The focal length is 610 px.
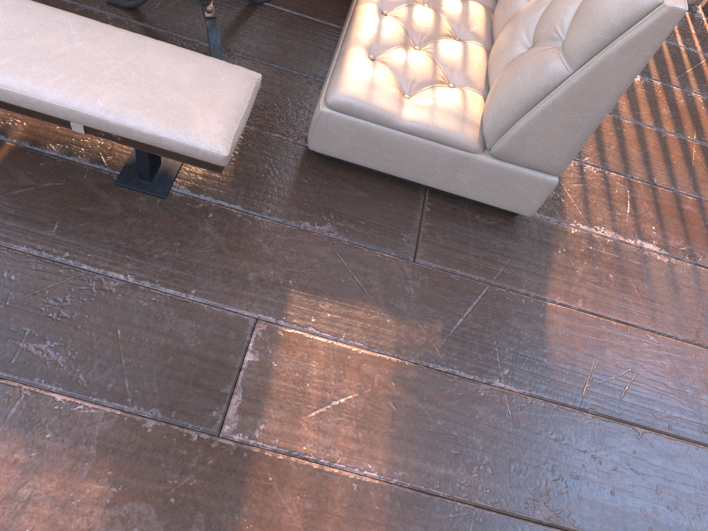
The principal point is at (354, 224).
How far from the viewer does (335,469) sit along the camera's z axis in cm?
147

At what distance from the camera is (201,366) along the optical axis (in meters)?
1.54

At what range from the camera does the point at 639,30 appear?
1406mm

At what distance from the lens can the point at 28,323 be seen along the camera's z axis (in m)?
1.50

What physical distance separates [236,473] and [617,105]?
2049 mm

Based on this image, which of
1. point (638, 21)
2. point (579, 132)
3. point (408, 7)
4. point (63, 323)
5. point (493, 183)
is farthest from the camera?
point (408, 7)

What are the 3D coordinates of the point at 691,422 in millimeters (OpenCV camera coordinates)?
(970, 570, 1761)

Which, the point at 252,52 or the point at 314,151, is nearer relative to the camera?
the point at 314,151

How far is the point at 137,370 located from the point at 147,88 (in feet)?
2.25

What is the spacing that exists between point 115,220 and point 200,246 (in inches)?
9.8

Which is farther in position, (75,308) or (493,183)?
(493,183)

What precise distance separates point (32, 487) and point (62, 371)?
26 centimetres

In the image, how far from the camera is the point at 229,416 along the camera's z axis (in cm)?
148

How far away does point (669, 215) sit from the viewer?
2223 millimetres

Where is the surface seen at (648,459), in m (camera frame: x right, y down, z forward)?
(0.80, 0.64, 1.67)

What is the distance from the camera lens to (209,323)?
1.60m

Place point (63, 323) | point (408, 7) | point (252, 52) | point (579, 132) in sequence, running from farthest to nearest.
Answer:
point (252, 52), point (408, 7), point (579, 132), point (63, 323)

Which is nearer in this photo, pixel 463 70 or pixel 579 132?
pixel 579 132

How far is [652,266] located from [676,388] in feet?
1.40

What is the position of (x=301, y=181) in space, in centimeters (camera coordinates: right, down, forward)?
(-17, -14, 193)

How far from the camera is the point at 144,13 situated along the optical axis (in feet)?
7.22

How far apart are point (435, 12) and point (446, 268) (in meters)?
0.88

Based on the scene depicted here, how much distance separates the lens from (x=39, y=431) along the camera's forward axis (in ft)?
4.51
